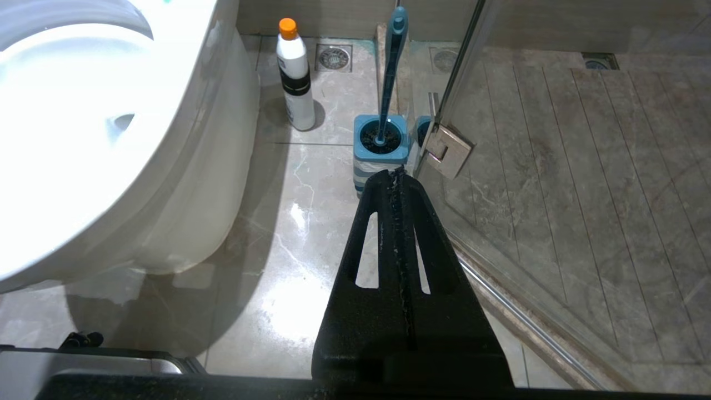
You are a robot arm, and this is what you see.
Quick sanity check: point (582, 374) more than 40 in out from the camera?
no
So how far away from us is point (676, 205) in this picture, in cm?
I'd estimate 36.6 cm.
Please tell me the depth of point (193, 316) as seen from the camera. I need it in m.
Its depth is about 0.658 m.
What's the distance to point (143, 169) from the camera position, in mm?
Roughly 357 mm.
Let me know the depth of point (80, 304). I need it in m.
Looks like 0.660 m.
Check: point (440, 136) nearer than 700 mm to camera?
yes
